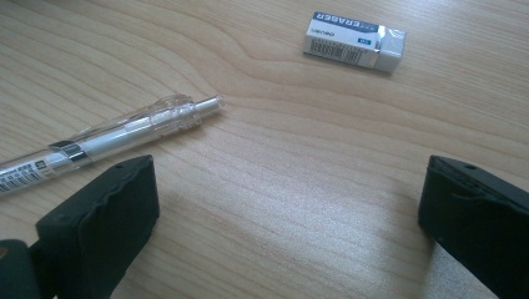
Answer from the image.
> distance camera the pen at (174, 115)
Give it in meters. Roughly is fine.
It's about 0.11m away.
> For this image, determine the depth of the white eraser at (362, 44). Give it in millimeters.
The camera is 120mm from the white eraser at (362, 44).
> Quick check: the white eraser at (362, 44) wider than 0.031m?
no
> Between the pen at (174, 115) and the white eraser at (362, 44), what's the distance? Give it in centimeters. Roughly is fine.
Roughly 9cm.
